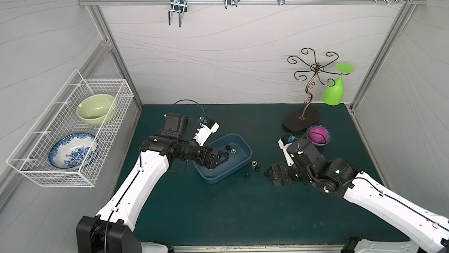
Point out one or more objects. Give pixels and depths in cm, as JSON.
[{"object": "dark metal jewelry stand", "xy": [298, 122], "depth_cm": 115.9}, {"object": "green plastic goblet", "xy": [332, 95], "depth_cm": 97.3}, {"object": "white wire basket", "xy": [70, 144], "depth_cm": 64.8}, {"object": "green ceramic bowl", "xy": [93, 109], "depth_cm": 72.9}, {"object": "metal double hook", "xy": [178, 4], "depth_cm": 79.7}, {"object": "blue white patterned bowl", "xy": [72, 151], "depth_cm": 65.3}]
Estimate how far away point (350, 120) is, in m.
1.19
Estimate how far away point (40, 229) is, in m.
0.63
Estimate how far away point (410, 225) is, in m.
0.43
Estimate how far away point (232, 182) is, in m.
0.97
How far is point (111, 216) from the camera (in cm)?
42.1
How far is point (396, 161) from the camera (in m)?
0.78
